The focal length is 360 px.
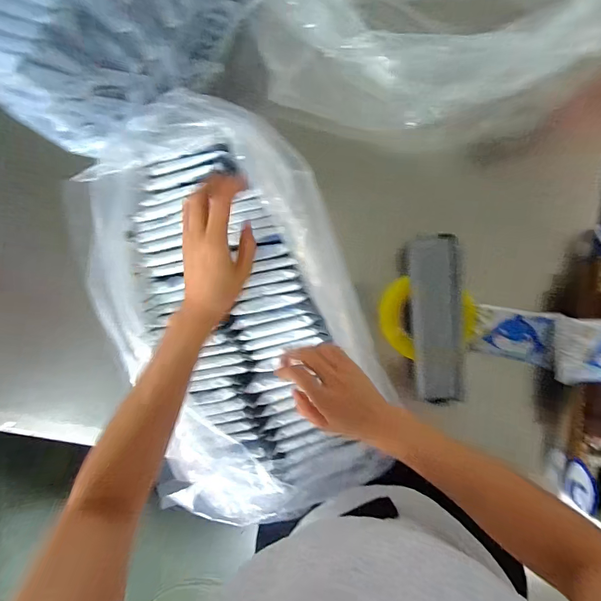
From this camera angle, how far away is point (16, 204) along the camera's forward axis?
108.7 cm

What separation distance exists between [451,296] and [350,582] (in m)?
0.400

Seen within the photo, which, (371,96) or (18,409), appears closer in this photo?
(371,96)

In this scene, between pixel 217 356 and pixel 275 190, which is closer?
pixel 275 190

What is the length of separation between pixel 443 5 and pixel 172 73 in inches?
17.64

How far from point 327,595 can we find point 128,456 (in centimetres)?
20.9

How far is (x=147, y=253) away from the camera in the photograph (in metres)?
0.594

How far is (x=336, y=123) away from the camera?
2.113 feet

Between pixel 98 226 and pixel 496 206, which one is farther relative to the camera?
pixel 496 206

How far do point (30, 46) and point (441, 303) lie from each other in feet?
1.875

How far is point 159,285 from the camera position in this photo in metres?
0.595

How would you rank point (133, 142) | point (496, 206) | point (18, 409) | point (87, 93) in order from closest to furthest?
point (87, 93)
point (133, 142)
point (496, 206)
point (18, 409)

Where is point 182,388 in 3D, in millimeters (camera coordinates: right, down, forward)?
(-122, 91, 371)

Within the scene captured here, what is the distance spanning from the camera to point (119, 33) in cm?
45.1

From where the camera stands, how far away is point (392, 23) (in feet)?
2.022

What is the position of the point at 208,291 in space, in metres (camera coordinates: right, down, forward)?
(-0.090, -0.008, 0.351)

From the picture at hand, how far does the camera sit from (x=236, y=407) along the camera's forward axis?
56.3 centimetres

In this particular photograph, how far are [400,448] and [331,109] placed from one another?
0.549 meters

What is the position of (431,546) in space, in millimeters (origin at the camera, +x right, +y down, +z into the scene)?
(90, 169, 248)

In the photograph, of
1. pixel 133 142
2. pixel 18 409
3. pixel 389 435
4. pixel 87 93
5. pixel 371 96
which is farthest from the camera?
pixel 18 409

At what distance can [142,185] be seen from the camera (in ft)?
1.885

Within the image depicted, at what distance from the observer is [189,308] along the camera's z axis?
352 millimetres

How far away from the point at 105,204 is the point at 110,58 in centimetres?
19.6
